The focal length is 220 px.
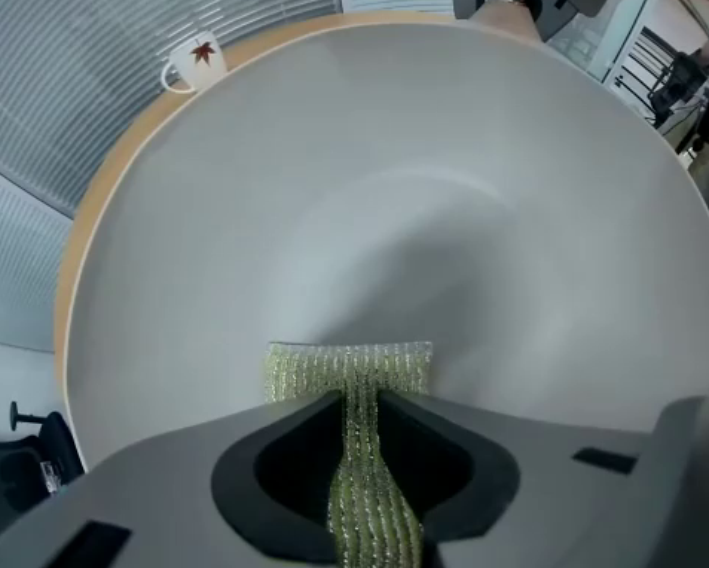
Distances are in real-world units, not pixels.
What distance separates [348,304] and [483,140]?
14.3 centimetres

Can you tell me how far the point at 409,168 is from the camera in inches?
5.60

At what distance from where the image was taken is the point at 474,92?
107 millimetres

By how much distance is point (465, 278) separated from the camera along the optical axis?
132mm

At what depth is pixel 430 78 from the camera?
0.351 feet

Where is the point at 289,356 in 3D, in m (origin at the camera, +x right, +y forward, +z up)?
(-0.036, 0.117, -0.039)

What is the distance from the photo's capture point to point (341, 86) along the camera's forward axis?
110mm

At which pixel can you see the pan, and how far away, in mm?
[504,199], 128 mm

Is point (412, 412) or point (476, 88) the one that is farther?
point (476, 88)

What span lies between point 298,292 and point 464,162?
0.14 m

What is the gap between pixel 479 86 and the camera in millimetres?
103

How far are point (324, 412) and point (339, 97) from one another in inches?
6.76

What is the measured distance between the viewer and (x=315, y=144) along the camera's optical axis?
0.424 ft

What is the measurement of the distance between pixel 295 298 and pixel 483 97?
18.1cm

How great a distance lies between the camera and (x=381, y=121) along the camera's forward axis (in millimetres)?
127

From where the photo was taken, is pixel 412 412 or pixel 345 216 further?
pixel 345 216

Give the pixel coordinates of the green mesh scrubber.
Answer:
(351, 373)

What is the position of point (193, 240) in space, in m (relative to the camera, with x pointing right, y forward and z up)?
(-0.097, 0.117, 0.026)
